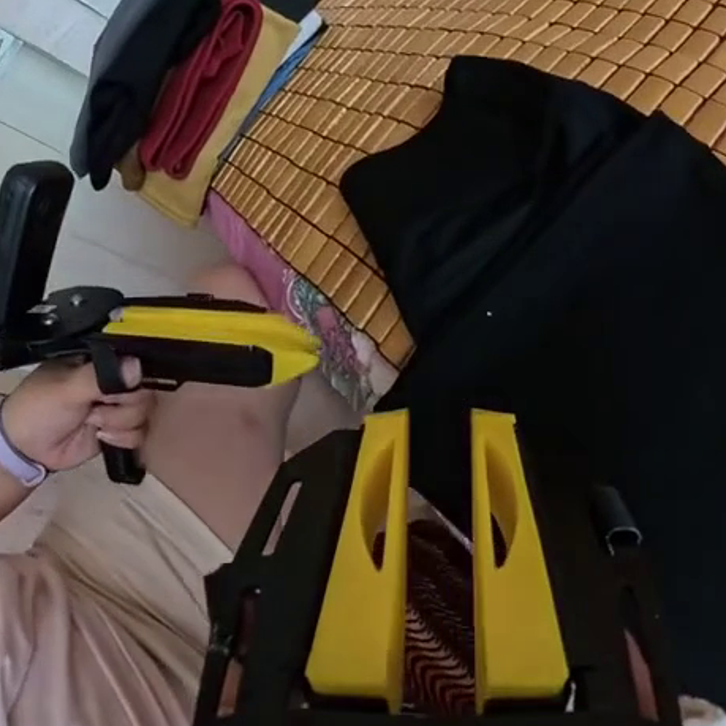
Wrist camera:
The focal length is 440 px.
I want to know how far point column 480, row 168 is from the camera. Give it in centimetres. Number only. 29.0
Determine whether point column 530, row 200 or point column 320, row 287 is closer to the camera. point column 530, row 200
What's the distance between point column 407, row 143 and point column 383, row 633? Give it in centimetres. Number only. 35.9
